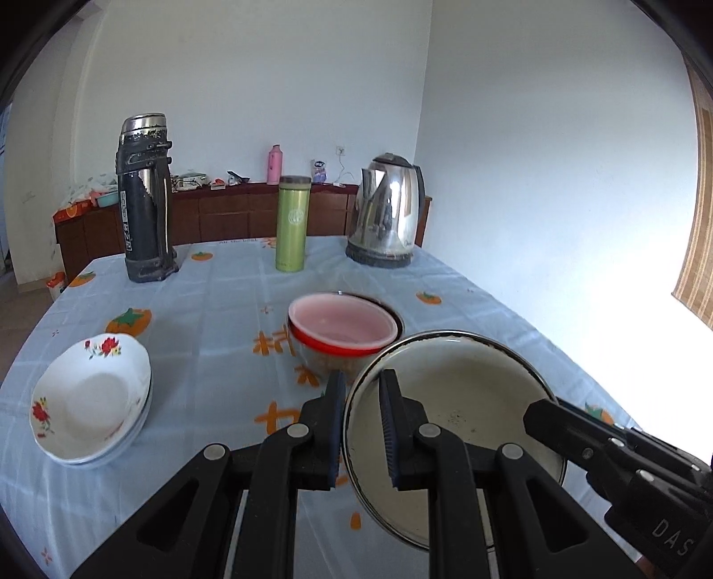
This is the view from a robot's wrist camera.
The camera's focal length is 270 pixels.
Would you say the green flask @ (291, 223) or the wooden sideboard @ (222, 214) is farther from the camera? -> the wooden sideboard
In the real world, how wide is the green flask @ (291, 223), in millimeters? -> 58 mm
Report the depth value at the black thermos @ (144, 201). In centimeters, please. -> 35.4 cm
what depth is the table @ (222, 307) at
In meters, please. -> 0.387 m
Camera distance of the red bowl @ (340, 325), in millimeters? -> 322 mm
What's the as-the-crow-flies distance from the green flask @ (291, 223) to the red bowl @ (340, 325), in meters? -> 0.256 m
